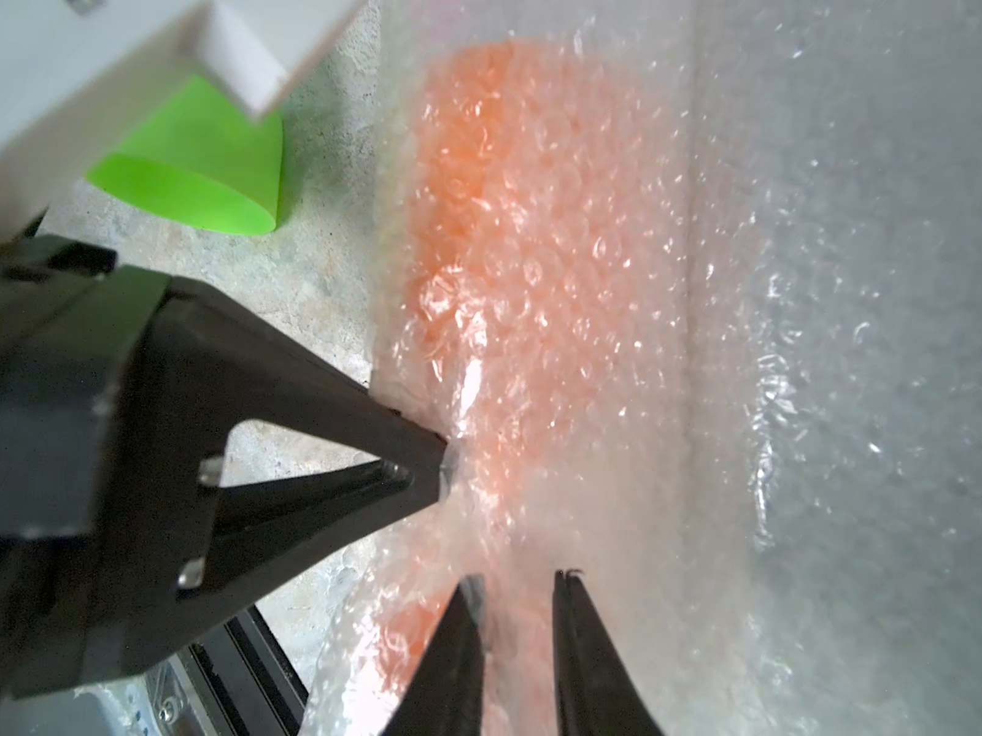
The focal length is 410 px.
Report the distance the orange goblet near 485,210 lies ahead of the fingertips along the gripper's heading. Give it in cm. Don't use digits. five centimetres
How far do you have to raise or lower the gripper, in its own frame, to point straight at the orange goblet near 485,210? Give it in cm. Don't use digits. seven centimetres up
